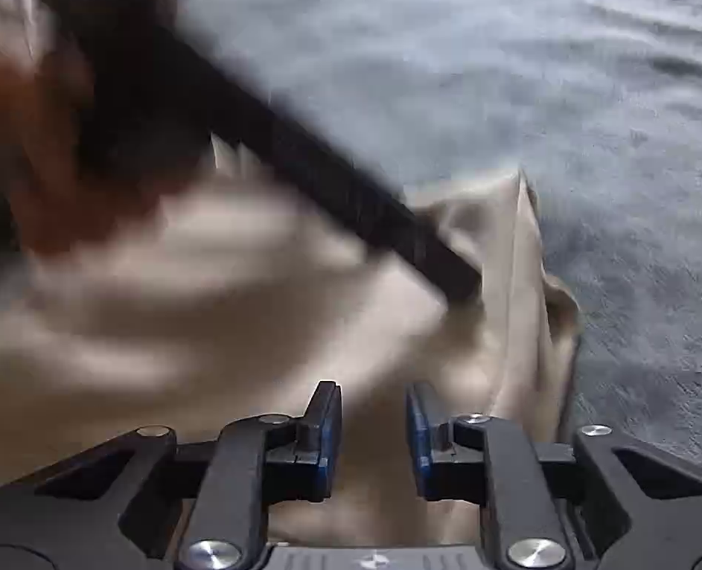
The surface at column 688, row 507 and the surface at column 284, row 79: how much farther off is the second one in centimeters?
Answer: 39.6 centimetres.
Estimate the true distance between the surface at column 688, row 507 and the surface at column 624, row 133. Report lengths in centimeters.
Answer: 36.6 centimetres.
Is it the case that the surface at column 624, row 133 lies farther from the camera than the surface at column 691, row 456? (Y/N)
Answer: Y.
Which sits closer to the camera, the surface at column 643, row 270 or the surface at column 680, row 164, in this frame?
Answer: The surface at column 643, row 270.
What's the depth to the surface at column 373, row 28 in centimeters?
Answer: 50.9 centimetres.
